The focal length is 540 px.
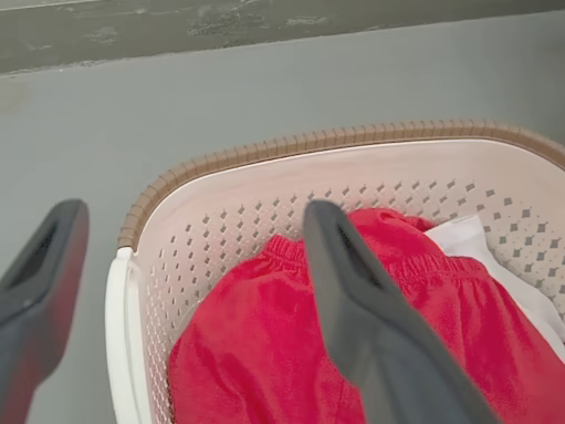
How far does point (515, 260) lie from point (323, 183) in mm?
145

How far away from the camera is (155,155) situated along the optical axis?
0.493m

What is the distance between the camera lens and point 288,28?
594mm

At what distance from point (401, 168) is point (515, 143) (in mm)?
68

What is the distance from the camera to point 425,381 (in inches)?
2.91

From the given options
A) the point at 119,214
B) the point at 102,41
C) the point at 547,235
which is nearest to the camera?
the point at 547,235

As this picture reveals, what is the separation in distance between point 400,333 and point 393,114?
0.499m

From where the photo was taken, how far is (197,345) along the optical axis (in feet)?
1.140

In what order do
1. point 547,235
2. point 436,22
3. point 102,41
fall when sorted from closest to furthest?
point 547,235 → point 102,41 → point 436,22

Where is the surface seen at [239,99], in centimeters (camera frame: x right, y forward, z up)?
(-4.3, 54.8, 11.5)

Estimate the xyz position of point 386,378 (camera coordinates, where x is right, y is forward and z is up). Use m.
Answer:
(0.014, 0.077, -0.022)

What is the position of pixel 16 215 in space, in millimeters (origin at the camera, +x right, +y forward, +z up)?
(-230, 438, -3)

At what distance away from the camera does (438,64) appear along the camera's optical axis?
2.000 feet

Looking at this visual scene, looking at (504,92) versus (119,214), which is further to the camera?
(504,92)

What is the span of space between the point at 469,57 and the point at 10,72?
0.495 m

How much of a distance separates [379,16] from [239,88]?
0.186 m

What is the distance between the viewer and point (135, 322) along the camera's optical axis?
258mm

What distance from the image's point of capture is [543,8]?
68.0cm

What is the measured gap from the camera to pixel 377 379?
0.260 ft

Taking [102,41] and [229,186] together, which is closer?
[229,186]

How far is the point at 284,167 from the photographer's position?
0.348 metres

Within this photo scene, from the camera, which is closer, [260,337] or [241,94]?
[260,337]

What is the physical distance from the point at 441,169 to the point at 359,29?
30.0 centimetres
